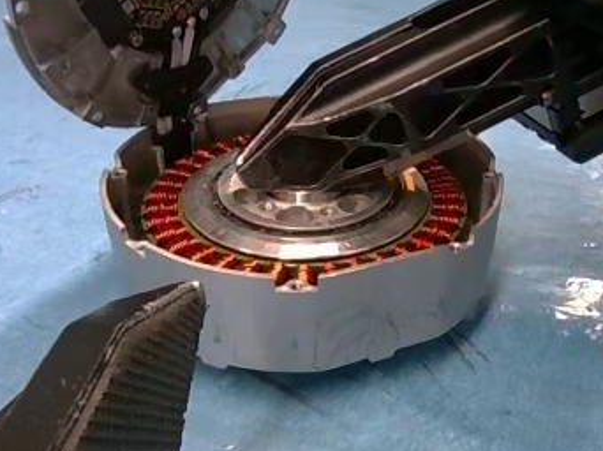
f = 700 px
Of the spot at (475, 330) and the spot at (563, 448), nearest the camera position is the spot at (563, 448).
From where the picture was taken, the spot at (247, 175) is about 6.2 inches away.
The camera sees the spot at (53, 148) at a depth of 10.2 inches.
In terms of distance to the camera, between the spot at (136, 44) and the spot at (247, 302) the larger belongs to the spot at (136, 44).
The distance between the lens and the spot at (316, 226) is 5.8 inches.
